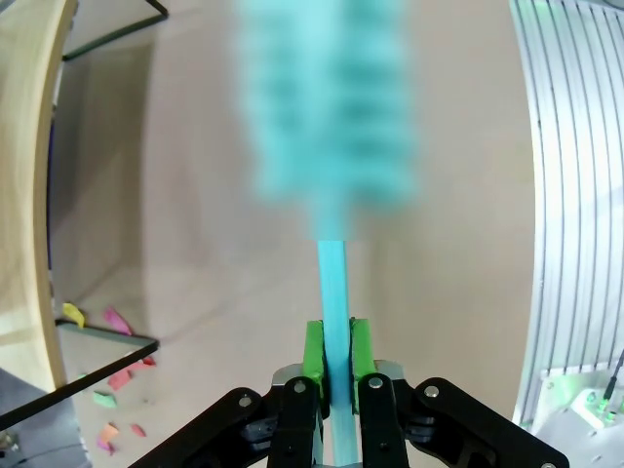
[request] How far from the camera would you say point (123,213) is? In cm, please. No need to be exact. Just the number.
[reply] 38
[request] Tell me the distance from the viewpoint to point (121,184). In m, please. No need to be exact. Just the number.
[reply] 0.37
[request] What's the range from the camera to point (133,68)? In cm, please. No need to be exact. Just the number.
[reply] 37
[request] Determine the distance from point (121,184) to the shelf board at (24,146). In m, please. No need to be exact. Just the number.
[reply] 0.17
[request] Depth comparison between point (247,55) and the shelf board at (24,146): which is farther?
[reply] point (247,55)
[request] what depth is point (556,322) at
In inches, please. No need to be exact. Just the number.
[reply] 16
